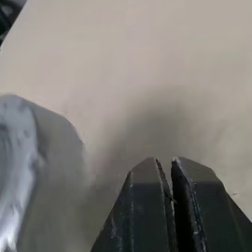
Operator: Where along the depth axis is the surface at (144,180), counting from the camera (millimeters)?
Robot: 80 millimetres
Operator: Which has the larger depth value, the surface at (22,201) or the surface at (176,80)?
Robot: The surface at (176,80)
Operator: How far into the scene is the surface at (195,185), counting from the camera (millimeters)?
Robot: 76 millimetres
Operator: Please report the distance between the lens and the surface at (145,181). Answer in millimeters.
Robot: 80 millimetres
